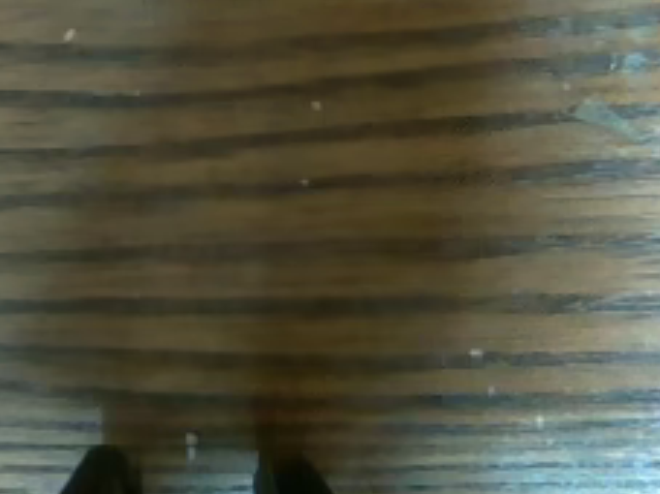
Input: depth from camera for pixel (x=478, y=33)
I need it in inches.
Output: ~3.2in.
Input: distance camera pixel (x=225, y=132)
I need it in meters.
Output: ~0.087m.
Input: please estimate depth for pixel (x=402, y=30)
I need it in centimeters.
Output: ~8.3cm.
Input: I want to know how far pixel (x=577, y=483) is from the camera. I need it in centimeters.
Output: ~9.8cm.
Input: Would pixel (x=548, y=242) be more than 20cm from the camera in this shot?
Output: Nope.
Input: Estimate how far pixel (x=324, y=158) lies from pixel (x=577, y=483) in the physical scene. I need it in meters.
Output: ~0.041m.
